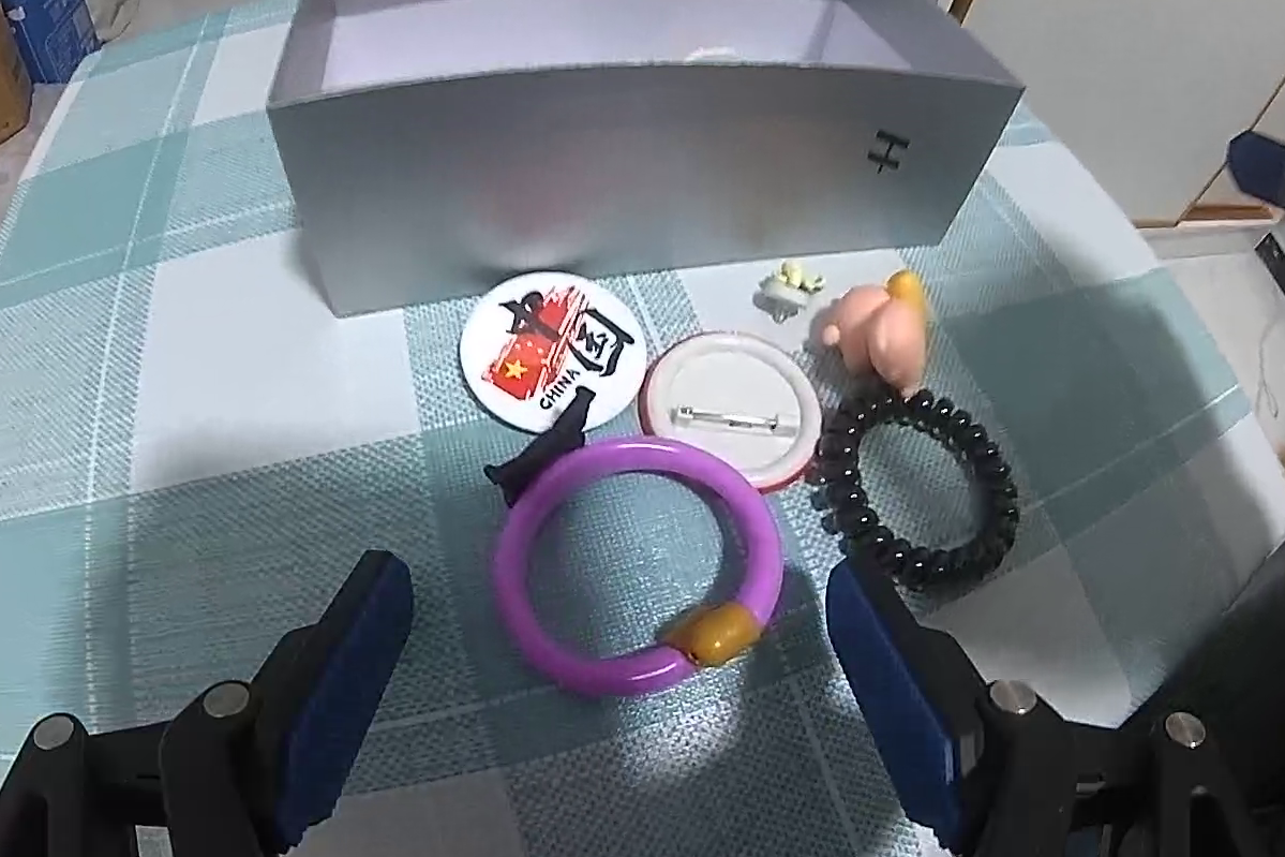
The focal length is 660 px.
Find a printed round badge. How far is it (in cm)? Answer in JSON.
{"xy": [542, 338], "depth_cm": 14.8}
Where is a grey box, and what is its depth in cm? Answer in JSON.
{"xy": [591, 95], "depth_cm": 11.9}
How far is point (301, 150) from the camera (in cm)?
11.2
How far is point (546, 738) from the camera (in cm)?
10.9
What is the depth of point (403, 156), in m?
0.120
